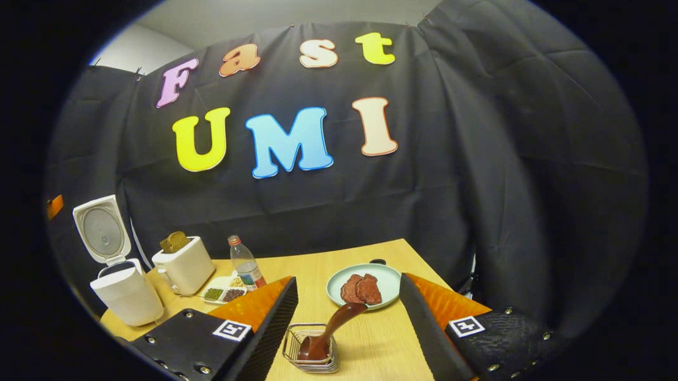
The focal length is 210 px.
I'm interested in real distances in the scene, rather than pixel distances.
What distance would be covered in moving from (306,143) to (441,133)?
0.623 meters

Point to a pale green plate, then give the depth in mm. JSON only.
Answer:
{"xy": [384, 277], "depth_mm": 510}

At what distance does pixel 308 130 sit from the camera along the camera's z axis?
0.872m

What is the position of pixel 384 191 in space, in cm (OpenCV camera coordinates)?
(20.9, 0.7, 91.2)

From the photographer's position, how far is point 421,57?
80.1 centimetres

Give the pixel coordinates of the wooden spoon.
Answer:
(332, 328)

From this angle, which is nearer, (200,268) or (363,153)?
(200,268)

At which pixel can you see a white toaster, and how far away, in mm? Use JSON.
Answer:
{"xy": [184, 265], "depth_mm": 477}

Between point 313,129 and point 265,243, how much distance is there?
645 mm

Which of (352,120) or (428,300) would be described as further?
(352,120)

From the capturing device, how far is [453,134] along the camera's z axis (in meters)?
0.797

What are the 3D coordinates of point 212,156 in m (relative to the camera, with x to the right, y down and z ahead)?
(-0.610, -0.186, 0.831)

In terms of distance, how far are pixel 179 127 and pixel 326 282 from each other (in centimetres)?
109.3

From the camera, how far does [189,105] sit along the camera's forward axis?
30.72 inches

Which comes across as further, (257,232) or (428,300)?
(257,232)

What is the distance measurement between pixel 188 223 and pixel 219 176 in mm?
348

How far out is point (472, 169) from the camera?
2.285 feet

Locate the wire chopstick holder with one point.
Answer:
[323, 368]

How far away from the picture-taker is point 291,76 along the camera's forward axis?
83.6 centimetres

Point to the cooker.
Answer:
(124, 290)

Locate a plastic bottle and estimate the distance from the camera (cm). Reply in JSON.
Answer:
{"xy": [246, 263], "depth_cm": 45.3}

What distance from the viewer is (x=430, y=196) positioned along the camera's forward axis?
2.873 feet

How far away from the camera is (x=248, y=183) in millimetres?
870
